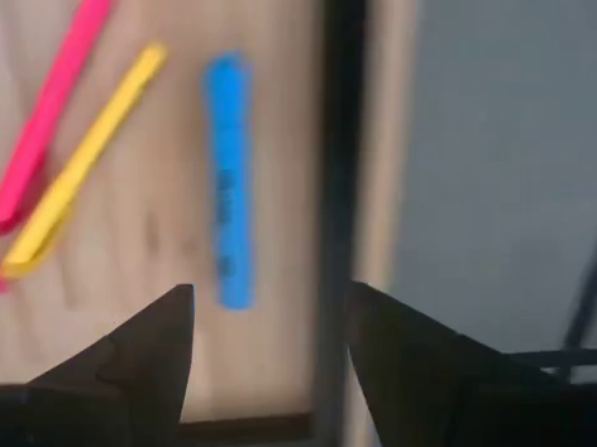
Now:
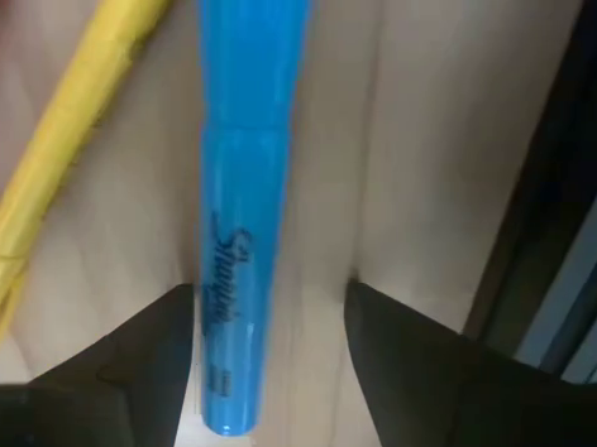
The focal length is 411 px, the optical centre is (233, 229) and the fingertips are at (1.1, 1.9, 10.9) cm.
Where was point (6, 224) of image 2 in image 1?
[72, 170]
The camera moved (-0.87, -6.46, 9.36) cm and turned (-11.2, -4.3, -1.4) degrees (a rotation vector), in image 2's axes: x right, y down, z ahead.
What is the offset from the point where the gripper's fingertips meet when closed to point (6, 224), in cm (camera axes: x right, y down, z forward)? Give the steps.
Match in image 1: (72, 170)
Lens distortion: small
Without the rotation = (72, 170) rotated by (11.2, 4.3, 1.4) degrees = (102, 84)
Shift in y = 84 - 224 = -140 px
Pixels from centre = 84 - 229 = -145 px
Depth = (focal length · move down - pixels from centre · move ahead) / shift = (411 · (-6.46) - (-145) · 9.36) / (-140) = (-2655.06 - (-1357.2)) / (-140) = -1297.86 / (-140) = 9.3 cm
Right of the camera = (x - centre x) · depth / focal length = (6 - 233) · 9.3 / 411 = -5.1 cm
Down from the camera = (y - centre y) · depth / focal length = (224 - 229) · 9.3 / 411 = -0.1 cm
Offset = (right, down, depth) - fingertips = (-5.1, -0.1, 9.3) - (1.1, 1.9, 10.9) = (-6.2, -2.0, -1.6) cm
Would closing now pinch that exact spot? no
